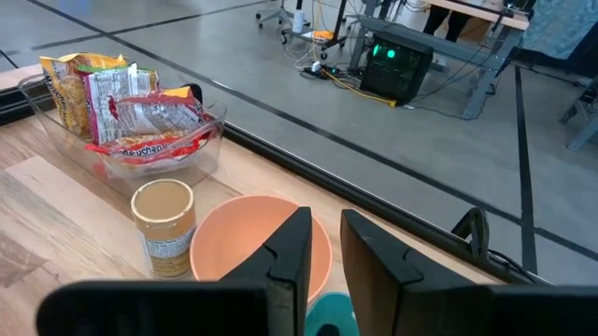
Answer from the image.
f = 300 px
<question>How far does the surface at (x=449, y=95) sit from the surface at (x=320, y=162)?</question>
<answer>1.97 metres</answer>
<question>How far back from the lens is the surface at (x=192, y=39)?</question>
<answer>3.23 metres</answer>
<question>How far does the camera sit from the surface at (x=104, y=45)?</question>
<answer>2.82 metres</answer>
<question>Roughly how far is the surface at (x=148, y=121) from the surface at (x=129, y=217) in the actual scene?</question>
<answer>0.13 metres</answer>
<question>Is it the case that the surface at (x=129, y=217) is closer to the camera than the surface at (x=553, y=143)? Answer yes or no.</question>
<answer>Yes</answer>
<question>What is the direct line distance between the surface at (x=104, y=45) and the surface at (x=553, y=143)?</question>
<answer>4.24 metres</answer>
